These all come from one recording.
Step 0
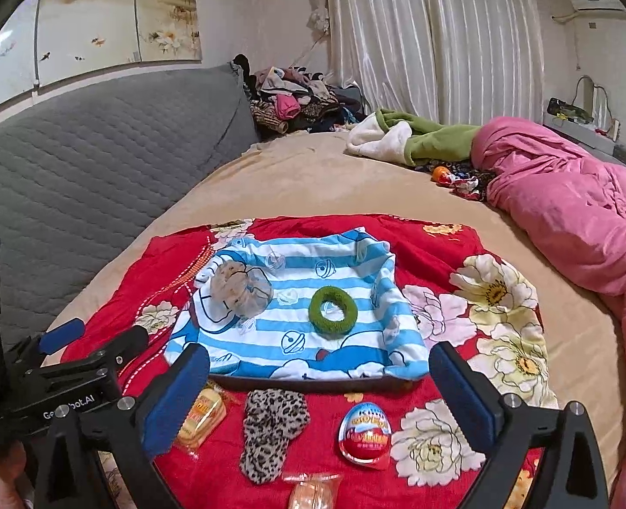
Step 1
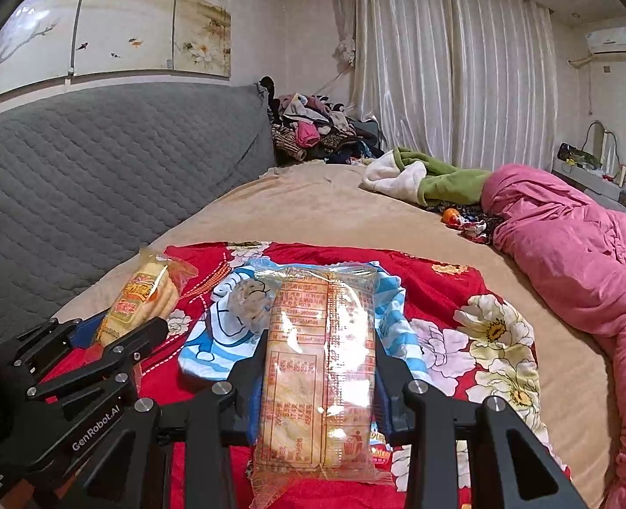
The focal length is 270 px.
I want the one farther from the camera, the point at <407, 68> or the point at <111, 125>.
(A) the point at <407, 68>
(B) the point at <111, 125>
(A)
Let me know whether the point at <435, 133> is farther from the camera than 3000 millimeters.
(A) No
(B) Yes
(A)
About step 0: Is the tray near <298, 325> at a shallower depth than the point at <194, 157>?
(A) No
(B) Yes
(B)
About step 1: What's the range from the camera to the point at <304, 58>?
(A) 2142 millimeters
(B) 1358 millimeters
(A)
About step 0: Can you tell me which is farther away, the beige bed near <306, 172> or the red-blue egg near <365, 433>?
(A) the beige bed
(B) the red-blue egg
(A)
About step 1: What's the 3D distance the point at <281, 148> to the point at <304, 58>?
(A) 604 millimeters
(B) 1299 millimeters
(B)
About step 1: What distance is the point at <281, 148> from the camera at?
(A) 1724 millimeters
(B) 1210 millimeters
(A)
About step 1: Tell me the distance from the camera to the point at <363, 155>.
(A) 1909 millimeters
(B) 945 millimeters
(A)
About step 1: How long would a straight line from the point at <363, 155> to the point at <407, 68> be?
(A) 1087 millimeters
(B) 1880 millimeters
(A)
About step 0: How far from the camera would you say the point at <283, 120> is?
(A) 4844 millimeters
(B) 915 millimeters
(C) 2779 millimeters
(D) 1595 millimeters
(D)
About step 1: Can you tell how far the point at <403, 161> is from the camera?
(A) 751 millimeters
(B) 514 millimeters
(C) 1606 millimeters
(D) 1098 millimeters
(D)
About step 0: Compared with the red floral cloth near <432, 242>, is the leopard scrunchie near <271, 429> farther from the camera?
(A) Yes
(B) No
(B)
